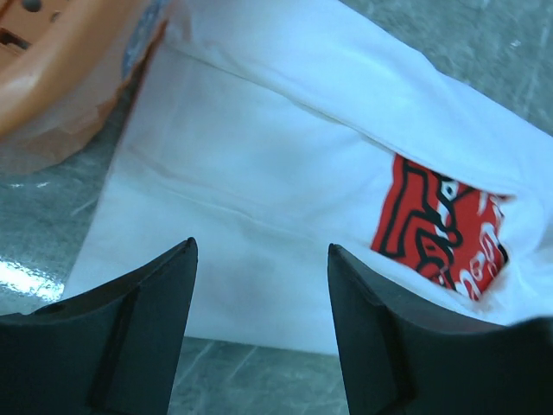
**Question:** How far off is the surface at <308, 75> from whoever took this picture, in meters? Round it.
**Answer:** About 0.27 m.

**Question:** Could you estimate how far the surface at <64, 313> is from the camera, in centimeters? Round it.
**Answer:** About 7 cm.

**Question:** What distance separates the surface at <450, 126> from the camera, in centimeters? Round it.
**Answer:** About 32 cm.

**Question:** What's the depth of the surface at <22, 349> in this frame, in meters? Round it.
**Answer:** About 0.05 m.

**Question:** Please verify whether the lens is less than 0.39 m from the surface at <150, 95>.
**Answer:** Yes.

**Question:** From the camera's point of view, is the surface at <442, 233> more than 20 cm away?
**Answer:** Yes.

